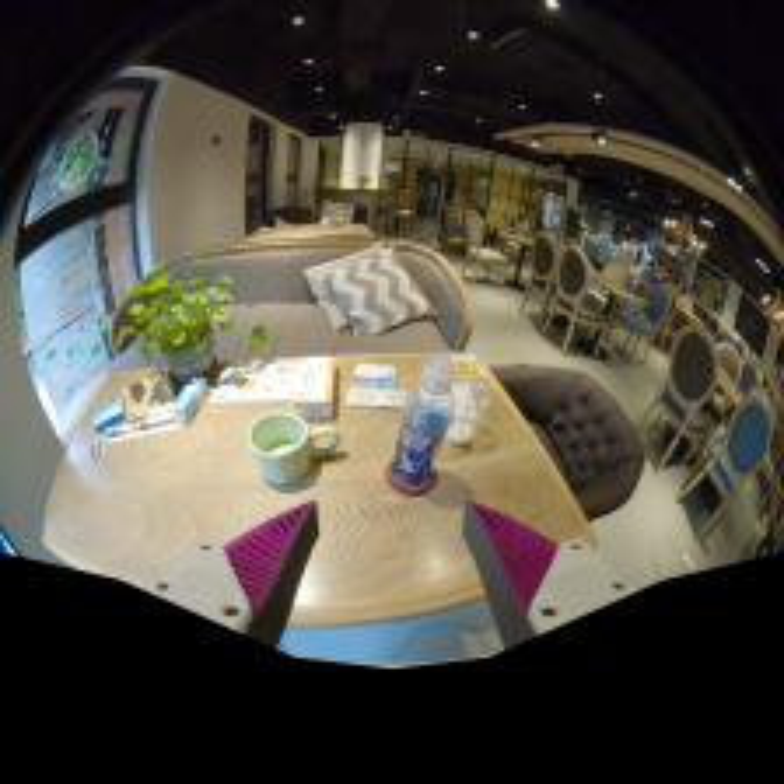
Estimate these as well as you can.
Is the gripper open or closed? Open
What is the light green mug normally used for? It is normally used for drinking beverages such as coffee or tea.
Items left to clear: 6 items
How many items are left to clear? There are 6 items left to clear.
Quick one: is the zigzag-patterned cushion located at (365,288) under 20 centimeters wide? no
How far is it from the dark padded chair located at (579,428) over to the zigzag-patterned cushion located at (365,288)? approx. 107.9 centimeters
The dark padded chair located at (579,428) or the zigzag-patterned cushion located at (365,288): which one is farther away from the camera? the zigzag-patterned cushion
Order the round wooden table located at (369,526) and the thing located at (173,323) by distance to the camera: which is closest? the round wooden table
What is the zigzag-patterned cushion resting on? The grey sofa
